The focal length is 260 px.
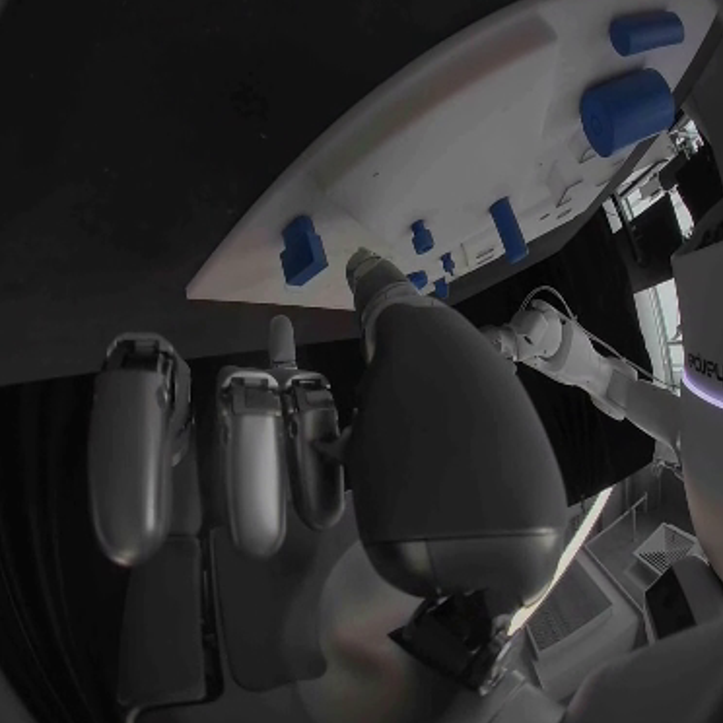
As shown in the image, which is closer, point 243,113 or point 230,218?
point 243,113

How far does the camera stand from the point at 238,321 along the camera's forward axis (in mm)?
239

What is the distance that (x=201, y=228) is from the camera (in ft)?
0.36

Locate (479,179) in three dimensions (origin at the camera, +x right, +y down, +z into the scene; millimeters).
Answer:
(69, -83, 128)

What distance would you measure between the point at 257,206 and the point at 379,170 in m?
0.06

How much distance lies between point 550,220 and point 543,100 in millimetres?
267

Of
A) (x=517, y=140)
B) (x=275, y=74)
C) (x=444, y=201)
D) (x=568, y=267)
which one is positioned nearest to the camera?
(x=275, y=74)

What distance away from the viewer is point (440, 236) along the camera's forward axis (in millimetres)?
186

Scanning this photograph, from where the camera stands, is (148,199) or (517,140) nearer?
(148,199)

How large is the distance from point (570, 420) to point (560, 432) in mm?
79

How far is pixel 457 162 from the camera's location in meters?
0.11

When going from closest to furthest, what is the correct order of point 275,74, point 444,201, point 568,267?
point 275,74
point 444,201
point 568,267

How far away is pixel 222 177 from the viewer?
9.0 cm

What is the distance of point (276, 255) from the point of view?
6.06 inches

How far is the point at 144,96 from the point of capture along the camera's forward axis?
0.147ft

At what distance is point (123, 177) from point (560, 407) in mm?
1719

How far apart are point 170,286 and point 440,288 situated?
1.162ft

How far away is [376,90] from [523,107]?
0.07 metres

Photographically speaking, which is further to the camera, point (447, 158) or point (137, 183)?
point (447, 158)

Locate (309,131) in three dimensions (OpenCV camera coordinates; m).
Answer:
(-0.020, -0.076, 0.089)

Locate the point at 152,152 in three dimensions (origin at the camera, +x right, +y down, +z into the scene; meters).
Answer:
(-0.075, -0.060, 0.062)

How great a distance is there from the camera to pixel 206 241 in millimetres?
121

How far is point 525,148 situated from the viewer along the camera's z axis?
10.9 cm
